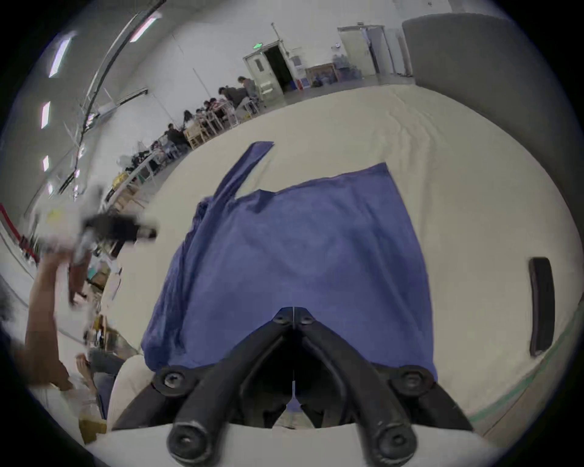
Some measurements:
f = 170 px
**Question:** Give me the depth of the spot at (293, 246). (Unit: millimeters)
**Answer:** approximately 266 mm

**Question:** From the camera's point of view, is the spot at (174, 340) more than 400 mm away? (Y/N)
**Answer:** N

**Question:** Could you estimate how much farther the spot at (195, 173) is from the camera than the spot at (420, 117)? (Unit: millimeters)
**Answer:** approximately 380 mm

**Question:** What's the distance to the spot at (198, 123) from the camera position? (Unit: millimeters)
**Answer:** approximately 3958 mm

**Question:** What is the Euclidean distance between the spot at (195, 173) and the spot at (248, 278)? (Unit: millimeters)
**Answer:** approximately 746 mm

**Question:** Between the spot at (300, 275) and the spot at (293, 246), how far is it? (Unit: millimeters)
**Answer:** approximately 50 mm

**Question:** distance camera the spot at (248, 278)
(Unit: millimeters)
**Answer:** approximately 260 mm

